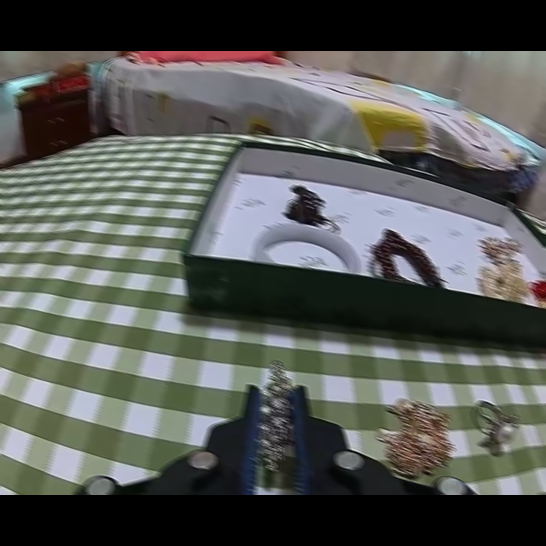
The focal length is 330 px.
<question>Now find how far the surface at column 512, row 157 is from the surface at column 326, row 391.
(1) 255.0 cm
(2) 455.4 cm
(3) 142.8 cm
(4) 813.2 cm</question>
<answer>3</answer>
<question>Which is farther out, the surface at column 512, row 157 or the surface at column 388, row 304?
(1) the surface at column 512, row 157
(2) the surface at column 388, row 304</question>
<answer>1</answer>
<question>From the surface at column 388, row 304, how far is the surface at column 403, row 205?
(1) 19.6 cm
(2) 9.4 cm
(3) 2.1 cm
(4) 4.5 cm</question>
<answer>1</answer>
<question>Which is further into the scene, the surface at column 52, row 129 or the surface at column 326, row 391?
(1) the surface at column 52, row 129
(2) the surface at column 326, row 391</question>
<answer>1</answer>
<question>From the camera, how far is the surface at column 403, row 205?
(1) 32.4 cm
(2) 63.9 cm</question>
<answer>1</answer>
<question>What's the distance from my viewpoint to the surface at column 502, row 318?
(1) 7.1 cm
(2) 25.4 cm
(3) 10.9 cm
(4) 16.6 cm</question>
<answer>4</answer>
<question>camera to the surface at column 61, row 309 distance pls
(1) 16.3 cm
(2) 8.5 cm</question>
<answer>1</answer>
